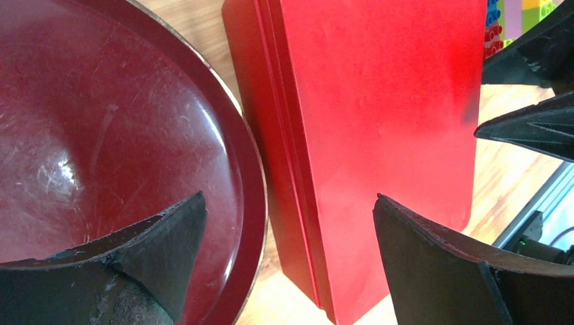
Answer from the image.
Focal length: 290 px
camera to the spot at (442, 92) distance pls
Report lengths in mm. No need to be exact. Just the number.
238

Could you estimate how far the spot at (191, 64) is from the camera in mm? No need to be exact. Just the number.
187

Would you say the spot at (374, 252) or the spot at (189, 219) is farther from the camera?
spot at (374, 252)

please estimate depth for the spot at (88, 120)
Report lengths in mm. No need to be exact. Just the number.
174

How far from the spot at (374, 252) is the spot at (444, 193) in mm? No need to be exact. Just the number.
97

